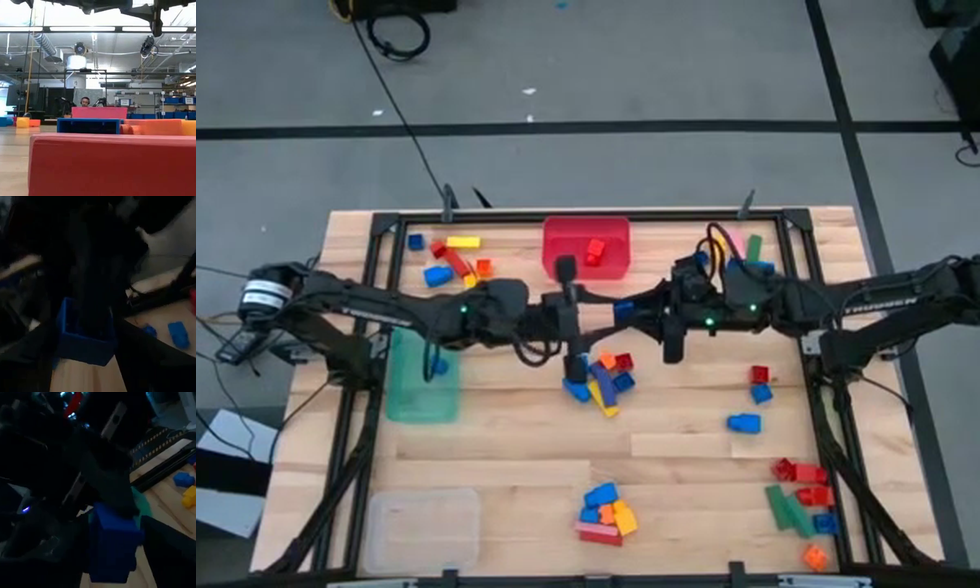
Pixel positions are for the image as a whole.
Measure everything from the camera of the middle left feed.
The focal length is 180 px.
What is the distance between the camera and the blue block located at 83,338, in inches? It's roughly 3.4 in from the lens.
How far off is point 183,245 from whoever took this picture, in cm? Roughly 272.6 cm.
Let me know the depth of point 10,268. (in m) Depth: 2.928 m.
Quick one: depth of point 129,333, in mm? Around 86 mm.
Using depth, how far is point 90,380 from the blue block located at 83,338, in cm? Approximately 38.2 cm.
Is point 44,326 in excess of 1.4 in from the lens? yes
